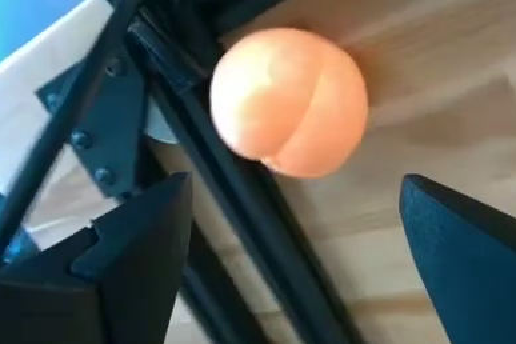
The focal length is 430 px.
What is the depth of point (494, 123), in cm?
15.2
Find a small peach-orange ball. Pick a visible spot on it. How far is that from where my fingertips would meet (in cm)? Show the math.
Where the fingertips would meet: at (298, 191), depth: about 11.0 cm
Small peach-orange ball: at (290, 102), depth: about 13.5 cm
Forward = object depth - fingertip depth = 13.5 - 11.0 = 2.5 cm
Right of the fingertips: about 0.0 cm
Down from the fingertips: about -2.4 cm
Total distance = sqrt(forward^2 + right^2 + down^2) = sqrt(2.5^2 + 0.0^2 + (-2.4)^2) = 3.5 cm
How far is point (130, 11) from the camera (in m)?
0.144
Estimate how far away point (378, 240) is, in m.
0.189
